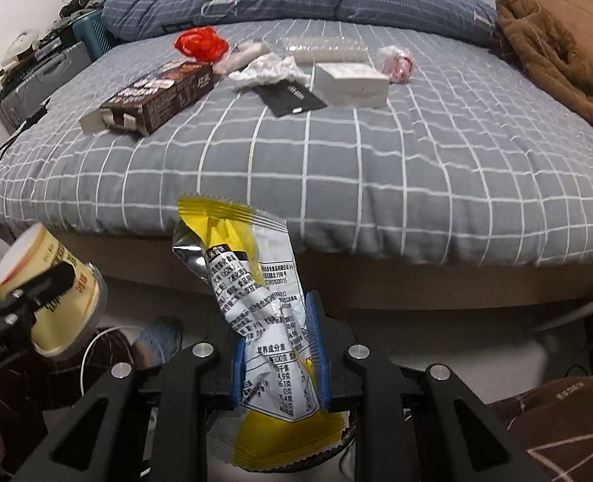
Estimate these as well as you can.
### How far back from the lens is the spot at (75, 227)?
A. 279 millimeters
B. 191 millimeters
A

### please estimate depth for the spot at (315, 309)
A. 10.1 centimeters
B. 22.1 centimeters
A

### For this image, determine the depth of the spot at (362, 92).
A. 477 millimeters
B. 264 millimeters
B

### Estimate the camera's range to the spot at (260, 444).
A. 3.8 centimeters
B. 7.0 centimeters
B

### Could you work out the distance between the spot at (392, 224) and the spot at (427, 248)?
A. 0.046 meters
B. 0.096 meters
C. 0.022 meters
A

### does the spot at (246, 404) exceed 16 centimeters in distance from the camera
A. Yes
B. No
B

